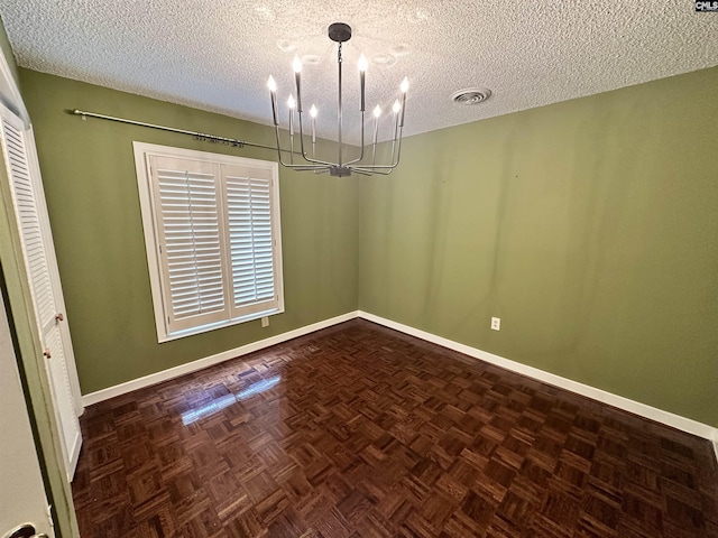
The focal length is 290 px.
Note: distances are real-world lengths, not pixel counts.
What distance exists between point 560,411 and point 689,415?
0.75 meters

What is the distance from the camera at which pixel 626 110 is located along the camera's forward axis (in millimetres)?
1968

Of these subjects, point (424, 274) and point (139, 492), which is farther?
point (424, 274)

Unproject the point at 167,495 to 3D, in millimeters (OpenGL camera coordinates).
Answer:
(-980, -1164, -1463)

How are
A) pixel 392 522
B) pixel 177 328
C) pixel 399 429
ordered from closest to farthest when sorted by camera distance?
1. pixel 392 522
2. pixel 399 429
3. pixel 177 328

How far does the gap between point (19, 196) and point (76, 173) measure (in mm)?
735

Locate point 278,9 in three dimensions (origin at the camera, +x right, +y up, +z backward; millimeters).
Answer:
(-365, 1181, -1299)

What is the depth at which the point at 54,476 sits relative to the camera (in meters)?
0.60

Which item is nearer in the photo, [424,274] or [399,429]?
[399,429]

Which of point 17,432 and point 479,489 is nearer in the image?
point 17,432

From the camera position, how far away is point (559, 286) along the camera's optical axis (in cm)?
236

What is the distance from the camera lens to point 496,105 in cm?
234

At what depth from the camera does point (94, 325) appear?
6.91ft

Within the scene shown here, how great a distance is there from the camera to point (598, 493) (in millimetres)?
1482

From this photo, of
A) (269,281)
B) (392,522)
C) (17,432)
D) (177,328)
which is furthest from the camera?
(269,281)

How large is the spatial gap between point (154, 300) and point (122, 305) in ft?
0.65

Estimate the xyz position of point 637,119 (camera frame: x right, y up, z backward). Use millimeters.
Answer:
(1887, 1014, -1934)

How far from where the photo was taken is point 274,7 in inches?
50.6

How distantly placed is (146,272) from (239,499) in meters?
1.78

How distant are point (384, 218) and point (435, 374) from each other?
6.25ft

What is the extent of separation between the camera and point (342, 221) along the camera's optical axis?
3.62 metres

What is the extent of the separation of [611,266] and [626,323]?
426 mm

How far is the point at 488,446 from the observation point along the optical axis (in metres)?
1.79
